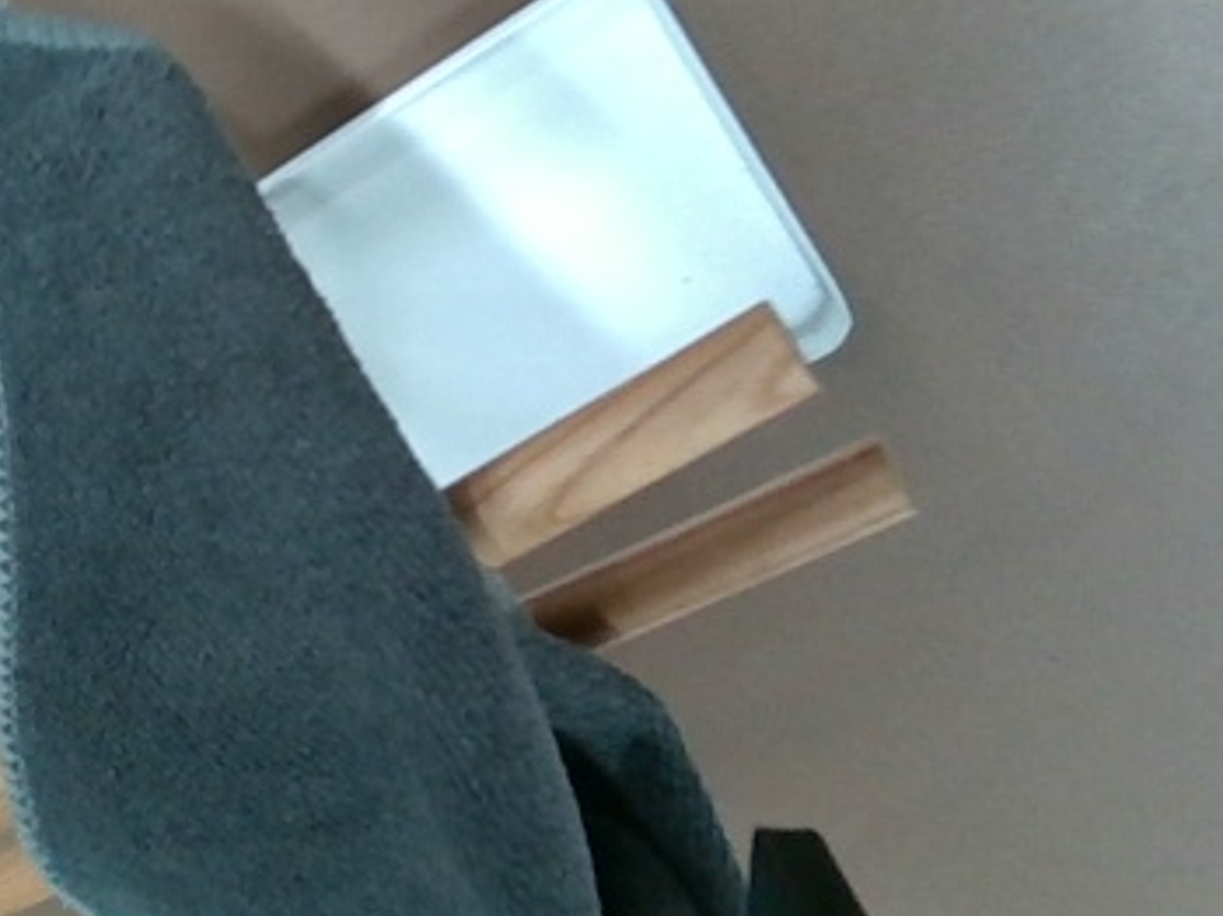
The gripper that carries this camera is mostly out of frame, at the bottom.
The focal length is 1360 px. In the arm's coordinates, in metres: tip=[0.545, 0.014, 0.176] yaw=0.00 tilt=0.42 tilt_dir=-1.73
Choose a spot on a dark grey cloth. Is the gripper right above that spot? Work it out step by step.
Dark grey cloth: at (305, 760)
Spot straight below the gripper: (380, 703)
Error right in the image: about -0.011 m
Error up in the image: about -0.006 m
Image right, in the arm's axes = (cos(yaw), sin(yaw)) = (cos(0.00), sin(0.00)) = (1.000, 0.000)
Image up, in the arm's axes = (-sin(yaw), cos(yaw)) = (0.000, 1.000)
Move = error right * image right + error up * image up = -0.011 * (1.000, 0.000) + (-0.006) * (0.000, 1.000) = (-0.011, -0.006) m
Target = tip + move = (0.545, 0.014) + (-0.011, -0.006) = (0.534, 0.008) m
Distance to move = sqrt((-0.011)^2 + (-0.006)^2) = 0.013 m
Lined up (within 0.02 m)? 0.013 < 0.02, so yes
